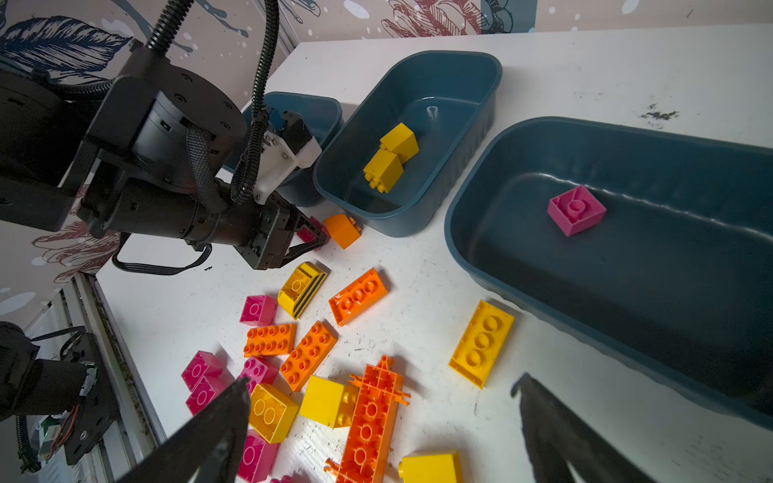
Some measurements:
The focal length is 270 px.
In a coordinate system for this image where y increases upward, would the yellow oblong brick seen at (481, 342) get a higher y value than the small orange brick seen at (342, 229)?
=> No.
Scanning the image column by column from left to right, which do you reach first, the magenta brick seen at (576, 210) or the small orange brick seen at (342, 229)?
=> The small orange brick.
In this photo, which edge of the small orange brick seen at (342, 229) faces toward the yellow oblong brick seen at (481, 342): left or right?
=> Right.
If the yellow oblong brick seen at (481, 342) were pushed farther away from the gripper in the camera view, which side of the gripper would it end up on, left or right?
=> Right.
